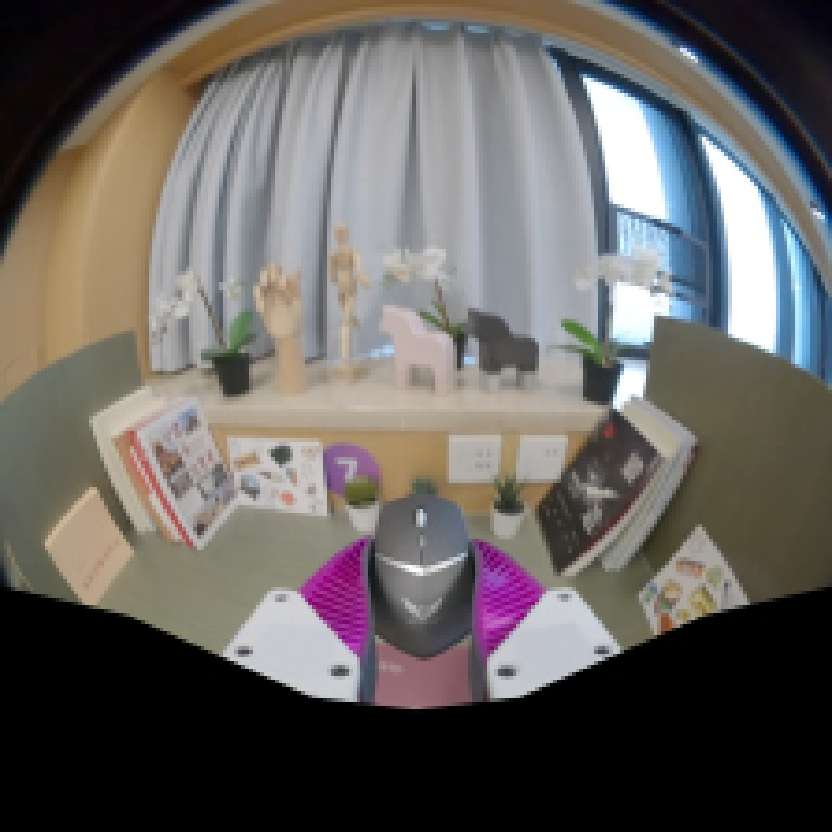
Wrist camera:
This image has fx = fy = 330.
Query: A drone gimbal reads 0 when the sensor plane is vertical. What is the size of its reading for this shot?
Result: 23 deg
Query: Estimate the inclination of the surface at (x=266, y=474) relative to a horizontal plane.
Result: 80 deg
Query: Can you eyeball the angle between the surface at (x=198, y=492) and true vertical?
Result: 13 deg
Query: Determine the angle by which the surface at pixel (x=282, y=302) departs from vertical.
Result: 0 deg
